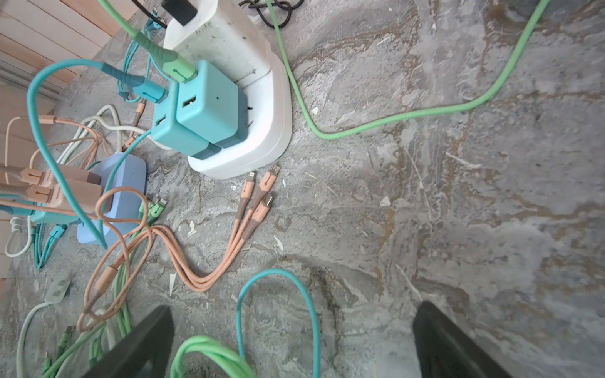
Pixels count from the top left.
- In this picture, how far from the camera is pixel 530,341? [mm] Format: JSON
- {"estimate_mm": 120}
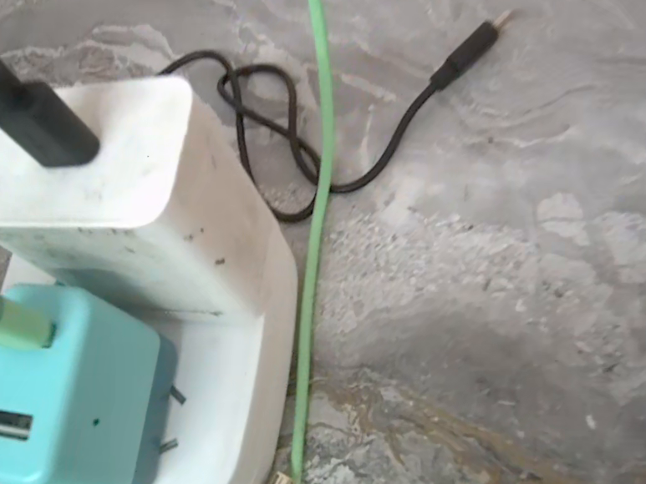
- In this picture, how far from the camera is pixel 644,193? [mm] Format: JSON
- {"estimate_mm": 170}
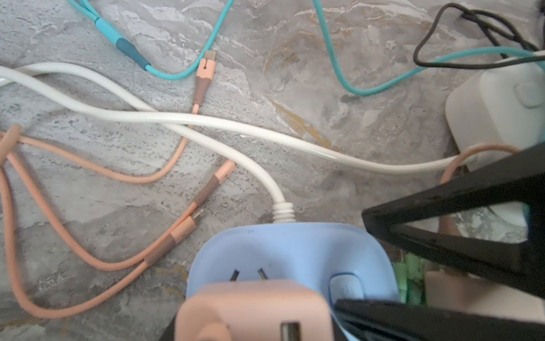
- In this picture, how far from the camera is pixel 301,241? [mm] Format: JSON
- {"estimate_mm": 115}
